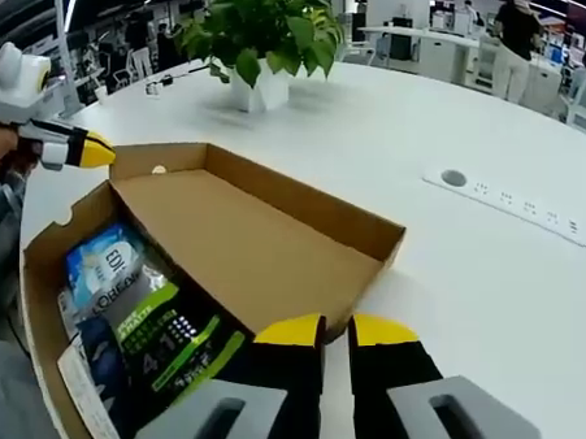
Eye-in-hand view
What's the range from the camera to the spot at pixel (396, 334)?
8.7 cm
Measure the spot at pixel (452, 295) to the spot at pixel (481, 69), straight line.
284.8 cm
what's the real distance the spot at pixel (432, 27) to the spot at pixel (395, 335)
570.5 cm
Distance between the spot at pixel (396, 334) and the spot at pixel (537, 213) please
35.9 cm
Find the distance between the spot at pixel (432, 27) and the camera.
371.8 cm
